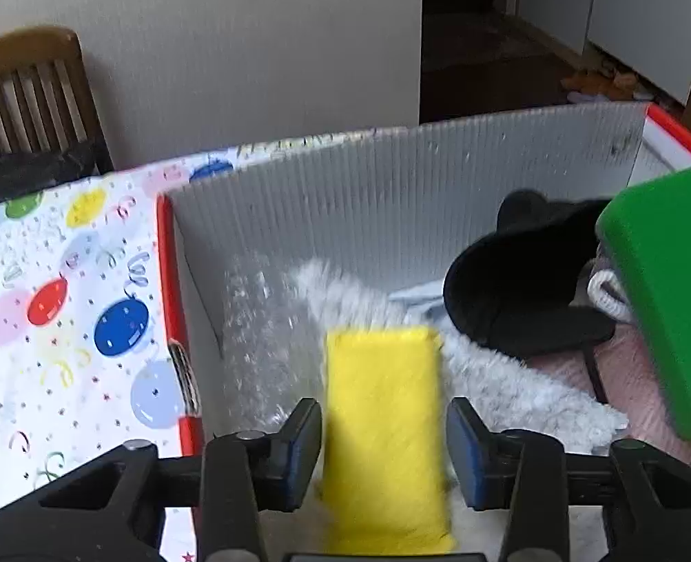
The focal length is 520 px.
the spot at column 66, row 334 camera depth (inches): 11.5
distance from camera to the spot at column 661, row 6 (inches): 57.3
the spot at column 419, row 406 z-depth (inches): 5.6
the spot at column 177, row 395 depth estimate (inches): 10.3
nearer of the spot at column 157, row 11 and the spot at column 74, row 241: spot at column 74, row 241
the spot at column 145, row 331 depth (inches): 11.5
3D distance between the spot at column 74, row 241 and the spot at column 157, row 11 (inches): 28.5
